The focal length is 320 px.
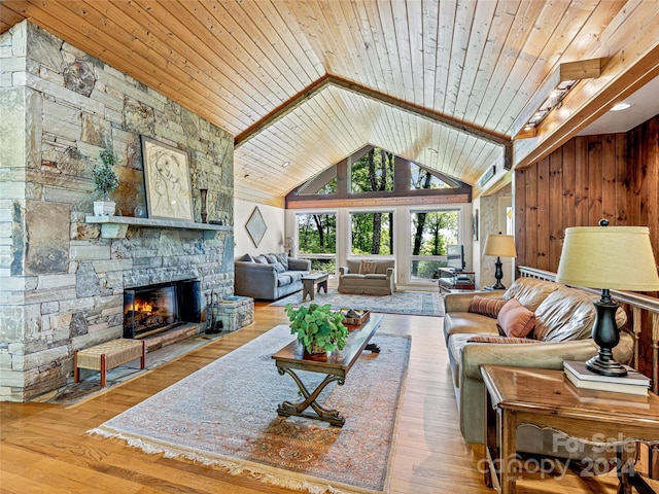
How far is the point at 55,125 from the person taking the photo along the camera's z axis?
106 inches

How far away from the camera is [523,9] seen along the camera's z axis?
2184 millimetres

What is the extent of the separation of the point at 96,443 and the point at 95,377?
47.0 inches

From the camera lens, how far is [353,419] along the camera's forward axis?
224 cm

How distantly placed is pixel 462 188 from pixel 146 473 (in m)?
8.03

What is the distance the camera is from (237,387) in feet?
8.96

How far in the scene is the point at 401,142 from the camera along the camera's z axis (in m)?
6.77

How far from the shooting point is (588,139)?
144 inches

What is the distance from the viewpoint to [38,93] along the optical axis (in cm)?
256

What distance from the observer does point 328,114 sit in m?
6.14

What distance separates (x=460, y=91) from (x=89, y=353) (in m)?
4.51

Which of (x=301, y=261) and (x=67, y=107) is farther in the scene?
(x=301, y=261)

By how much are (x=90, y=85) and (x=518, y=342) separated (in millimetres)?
4126

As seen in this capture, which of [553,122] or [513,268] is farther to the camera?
[513,268]

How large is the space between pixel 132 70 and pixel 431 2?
296 cm

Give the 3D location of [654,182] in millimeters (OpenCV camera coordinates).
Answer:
(3246, -643, 3209)

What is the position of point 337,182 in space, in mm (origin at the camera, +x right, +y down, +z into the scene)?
(218, -1813, 9047)

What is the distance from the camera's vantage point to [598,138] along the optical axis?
363 cm

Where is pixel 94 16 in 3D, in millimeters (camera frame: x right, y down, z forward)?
(-1966, -1923, 2684)

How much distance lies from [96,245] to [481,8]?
149 inches

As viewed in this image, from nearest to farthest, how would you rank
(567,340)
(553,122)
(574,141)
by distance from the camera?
(567,340) → (553,122) → (574,141)

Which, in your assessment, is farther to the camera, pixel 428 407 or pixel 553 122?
pixel 553 122

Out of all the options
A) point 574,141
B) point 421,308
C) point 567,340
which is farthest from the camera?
point 421,308
